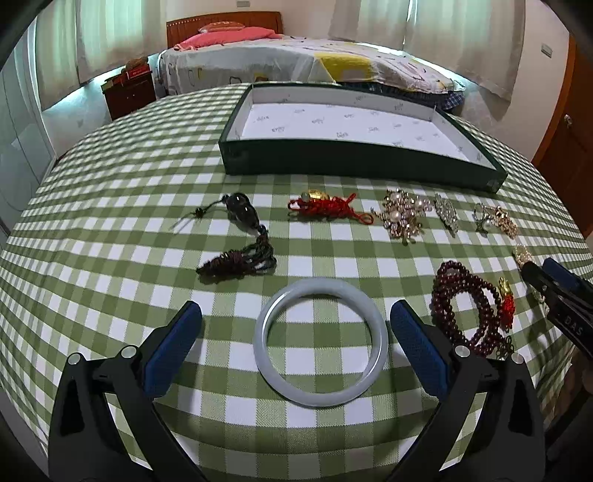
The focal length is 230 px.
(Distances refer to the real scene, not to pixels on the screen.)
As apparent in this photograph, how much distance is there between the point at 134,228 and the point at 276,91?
0.29 metres

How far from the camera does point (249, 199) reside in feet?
0.53

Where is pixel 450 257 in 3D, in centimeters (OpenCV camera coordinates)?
(11.8, 1.4, 14.8)

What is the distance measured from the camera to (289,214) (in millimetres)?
166

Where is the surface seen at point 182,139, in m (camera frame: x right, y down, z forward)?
(-0.145, -0.127, 0.244)

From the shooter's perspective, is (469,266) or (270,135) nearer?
(469,266)

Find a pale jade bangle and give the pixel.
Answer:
(321, 341)

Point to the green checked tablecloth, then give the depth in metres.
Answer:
(111, 230), 0.150 metres

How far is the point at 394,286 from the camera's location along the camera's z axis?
0.13 m

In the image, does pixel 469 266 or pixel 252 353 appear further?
pixel 469 266

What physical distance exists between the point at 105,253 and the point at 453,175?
334mm

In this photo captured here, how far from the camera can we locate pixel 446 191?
0.20 m

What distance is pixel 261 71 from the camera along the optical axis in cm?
57.7

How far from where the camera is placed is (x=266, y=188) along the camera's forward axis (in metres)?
0.18

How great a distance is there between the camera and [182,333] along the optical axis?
3.44 inches

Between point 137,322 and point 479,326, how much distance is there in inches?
8.75

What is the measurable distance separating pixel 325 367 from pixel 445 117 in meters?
0.41

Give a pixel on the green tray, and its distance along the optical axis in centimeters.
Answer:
[352,156], 18.1 centimeters

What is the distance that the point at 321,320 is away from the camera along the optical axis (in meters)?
0.12

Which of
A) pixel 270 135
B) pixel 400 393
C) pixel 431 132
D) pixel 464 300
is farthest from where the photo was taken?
pixel 431 132
